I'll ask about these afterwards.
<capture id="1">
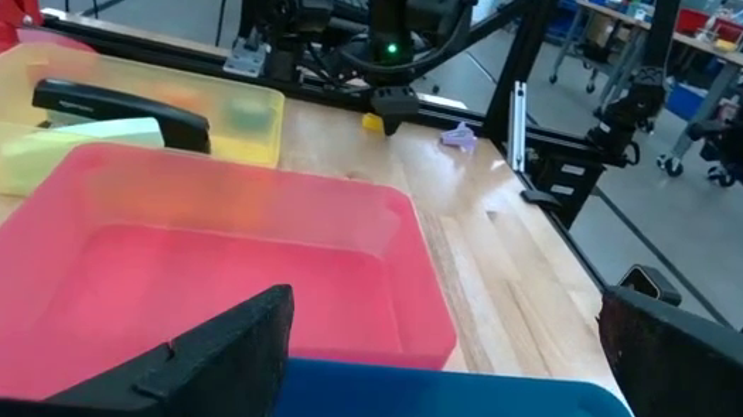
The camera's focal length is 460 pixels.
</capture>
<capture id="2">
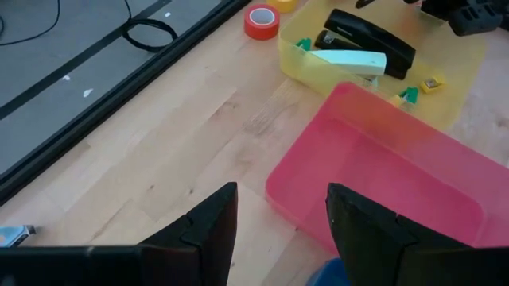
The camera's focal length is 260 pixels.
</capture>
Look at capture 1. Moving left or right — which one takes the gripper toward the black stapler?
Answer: left
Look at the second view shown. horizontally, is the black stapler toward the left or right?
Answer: right
